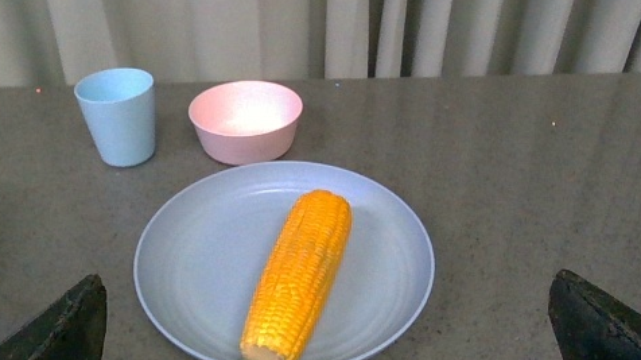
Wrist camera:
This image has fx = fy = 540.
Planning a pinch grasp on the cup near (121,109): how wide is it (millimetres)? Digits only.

64

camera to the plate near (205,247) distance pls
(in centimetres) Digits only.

43.6

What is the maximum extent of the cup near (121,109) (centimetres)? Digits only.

10.0

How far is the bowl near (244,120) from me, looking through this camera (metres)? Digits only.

0.599

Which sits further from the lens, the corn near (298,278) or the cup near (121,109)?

cup

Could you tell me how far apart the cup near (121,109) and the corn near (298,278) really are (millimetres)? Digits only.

254

